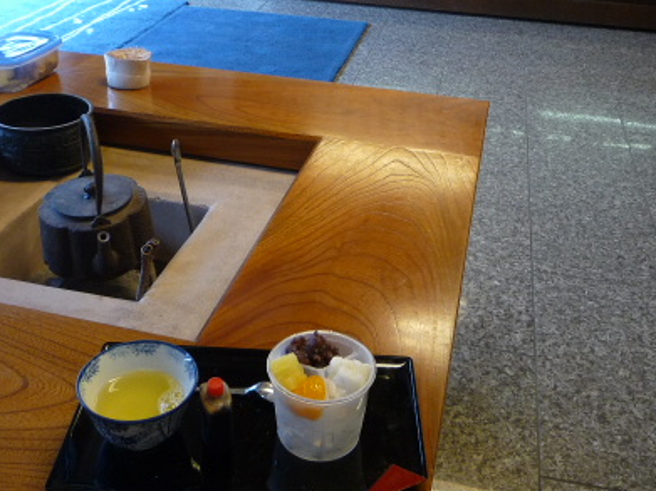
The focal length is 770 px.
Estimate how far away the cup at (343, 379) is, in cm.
61.5
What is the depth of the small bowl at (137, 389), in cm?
61.4
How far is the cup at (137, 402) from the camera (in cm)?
61.4
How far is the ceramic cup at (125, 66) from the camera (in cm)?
135.8
